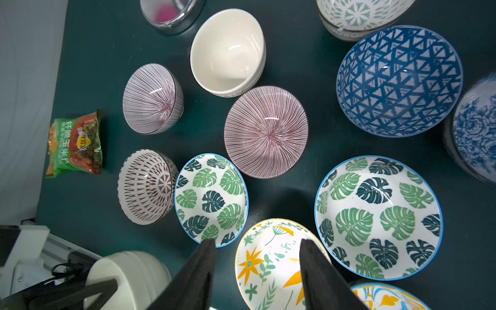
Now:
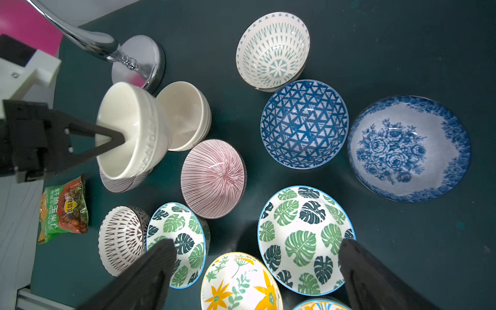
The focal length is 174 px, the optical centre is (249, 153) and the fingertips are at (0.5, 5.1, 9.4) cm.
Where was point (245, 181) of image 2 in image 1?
[305, 142]
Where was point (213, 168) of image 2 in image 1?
[257, 124]
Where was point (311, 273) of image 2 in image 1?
[369, 255]
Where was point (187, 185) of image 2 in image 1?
[229, 137]
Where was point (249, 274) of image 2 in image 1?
[286, 245]
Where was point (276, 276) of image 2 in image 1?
[331, 252]
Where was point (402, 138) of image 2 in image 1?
out of view
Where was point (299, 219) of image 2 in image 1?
[355, 195]
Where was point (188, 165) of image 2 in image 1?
[234, 114]
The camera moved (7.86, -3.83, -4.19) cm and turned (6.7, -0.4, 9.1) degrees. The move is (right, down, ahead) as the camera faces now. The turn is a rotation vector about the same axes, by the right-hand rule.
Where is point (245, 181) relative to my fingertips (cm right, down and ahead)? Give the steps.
Same point in image 1: (305, 142)
Lens distortion: small
With the camera's turn undone = (305, 142) rotated by (-6.7, 0.4, -9.1) degrees = (305, 153)
Disparity in x = 305 − 245 = 60 px
Pixels from centre = 305 − 249 = 56 px
Depth = (focal length × move right − pixels from centre × move ahead) / disparity = (174 × 7.86 − 56 × (-4.19)) / 60 = (1367.64 − (-234.64)) / 60 = 1602.28 / 60 = 26.7 cm
Right of the camera ≈ -0.6 cm
Down from the camera ≈ 4.1 cm
Offset = (right, down, depth) − fingertips = (-0.6, 4.1, 26.7) − (0.5, 5.1, 9.4) = (-1.1, -1.0, 17.3) cm
Between the fingers? no
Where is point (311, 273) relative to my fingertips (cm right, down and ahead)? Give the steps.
Same point in image 1: (369, 255)
Lens distortion: small
With the camera's turn undone = (369, 255) rotated by (-6.7, 0.4, -9.1) degrees = (397, 262)
Disparity in x = 397 − 311 = 86 px
Pixels from centre = 397 − 249 = 148 px
Depth = (focal length × move right − pixels from centre × move ahead) / disparity = (174 × 7.86 − 148 × (-4.19)) / 86 = (1367.64 − (-620.12)) / 86 = 1987.76 / 86 = 23.1 cm
Right of the camera ≈ 8.3 cm
Down from the camera ≈ 14.9 cm
Offset = (right, down, depth) − fingertips = (8.3, 14.9, 23.1) − (0.5, 5.1, 9.4) = (7.8, 9.8, 13.7) cm
Between the fingers? no
